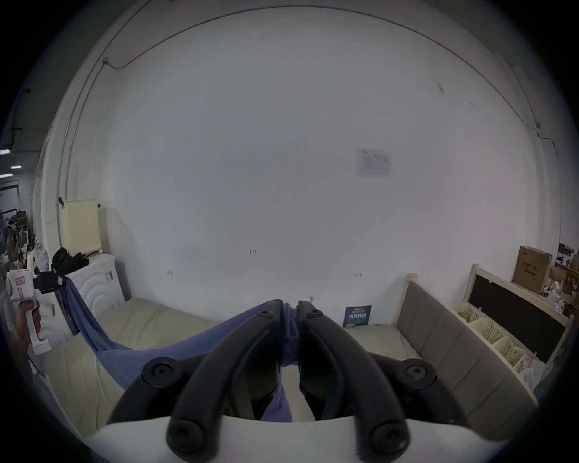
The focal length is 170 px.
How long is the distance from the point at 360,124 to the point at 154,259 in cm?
163.7

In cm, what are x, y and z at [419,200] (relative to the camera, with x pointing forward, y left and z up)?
(82.7, -78.6, 19.0)

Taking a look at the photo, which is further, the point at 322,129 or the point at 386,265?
the point at 386,265

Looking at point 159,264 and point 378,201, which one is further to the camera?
point 159,264

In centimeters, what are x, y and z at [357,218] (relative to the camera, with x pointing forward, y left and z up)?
(87.4, -36.7, 7.0)

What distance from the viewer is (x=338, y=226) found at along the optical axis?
888 millimetres

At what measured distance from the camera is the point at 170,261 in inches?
39.12

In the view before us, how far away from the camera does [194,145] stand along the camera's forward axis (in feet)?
2.847

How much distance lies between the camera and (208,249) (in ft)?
3.141

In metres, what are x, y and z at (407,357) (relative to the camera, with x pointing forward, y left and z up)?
(0.555, -0.582, -0.622)

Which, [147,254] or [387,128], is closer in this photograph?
[387,128]

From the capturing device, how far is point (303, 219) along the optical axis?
0.895 metres

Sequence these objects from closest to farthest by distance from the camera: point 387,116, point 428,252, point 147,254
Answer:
point 387,116, point 428,252, point 147,254

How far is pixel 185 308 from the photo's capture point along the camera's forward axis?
1.042 m

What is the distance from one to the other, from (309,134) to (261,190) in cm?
40.6

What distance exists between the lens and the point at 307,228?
900mm

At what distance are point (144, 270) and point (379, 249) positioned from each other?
1700mm

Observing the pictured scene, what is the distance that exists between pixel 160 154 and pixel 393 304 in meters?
1.883

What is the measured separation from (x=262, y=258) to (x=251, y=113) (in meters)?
0.842

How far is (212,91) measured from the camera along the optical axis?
31.56 inches

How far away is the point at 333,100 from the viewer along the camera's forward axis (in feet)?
2.539

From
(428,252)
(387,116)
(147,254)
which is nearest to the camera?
(387,116)

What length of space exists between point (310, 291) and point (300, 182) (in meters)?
0.617
